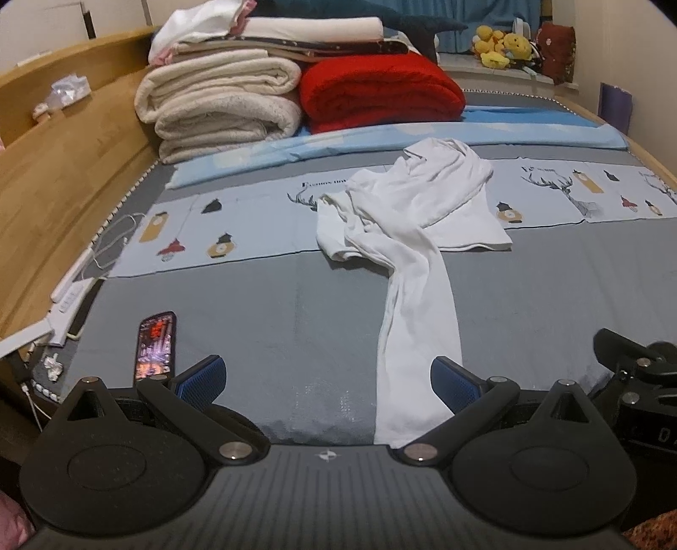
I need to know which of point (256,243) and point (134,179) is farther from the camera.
That would be point (134,179).
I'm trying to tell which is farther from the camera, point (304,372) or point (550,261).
Point (550,261) is deeper.
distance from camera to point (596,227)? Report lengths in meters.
It's about 0.545 m away.
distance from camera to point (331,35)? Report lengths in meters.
It's about 0.861 m away.
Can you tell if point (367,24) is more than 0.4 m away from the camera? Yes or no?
Yes.
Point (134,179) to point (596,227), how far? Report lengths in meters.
Roughly 1.446 m.
